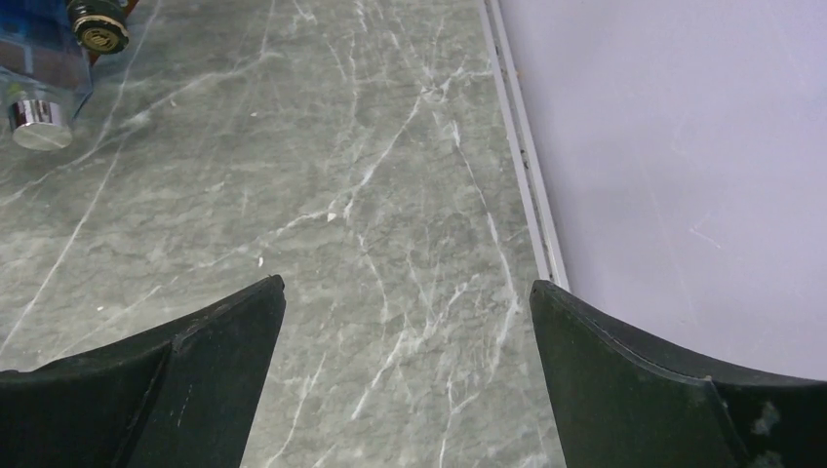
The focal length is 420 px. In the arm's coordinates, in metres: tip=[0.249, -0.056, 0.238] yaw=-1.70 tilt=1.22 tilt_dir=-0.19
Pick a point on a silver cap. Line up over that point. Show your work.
Silver cap: at (38, 121)
Spot straight below the gripper: (376, 343)
Gap right in the picture ≈ -0.251 m
Gap up in the picture ≈ 0.143 m
Picture right, in the arm's axes = (cos(yaw), sin(yaw)) = (cos(-1.70), sin(-1.70)) = (-0.129, -0.992)
Picture up, in the arm's axes = (-sin(yaw), cos(yaw)) = (0.992, -0.129)
Move = gap right × picture right + gap up × picture up = -0.251 × (-0.129, -0.992) + 0.143 × (0.992, -0.129) = (0.174, 0.231) m
New position = tip + move = (0.249, -0.056) + (0.174, 0.231) = (0.423, 0.175) m
Length of the move = √(0.174² + 0.231²) = 0.289 m
Lined up before moving (within 0.02 m)? 0.289 ≥ 0.02, so no
